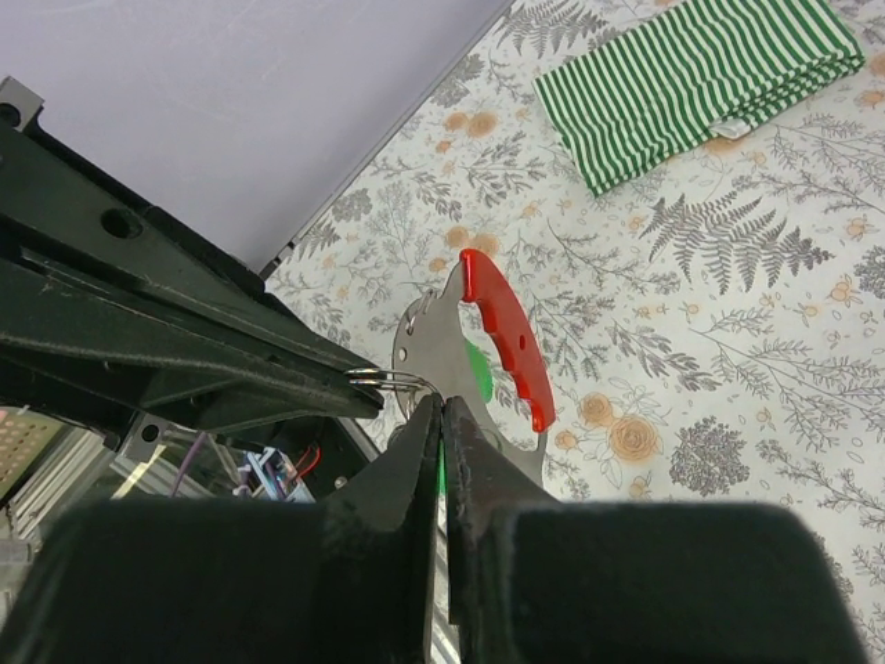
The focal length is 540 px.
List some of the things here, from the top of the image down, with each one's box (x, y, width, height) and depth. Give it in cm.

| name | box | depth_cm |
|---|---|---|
| green striped cloth | [535, 0, 329, 195] | 54.1 |
| metal tool with red handle | [393, 249, 163, 237] | 16.3 |

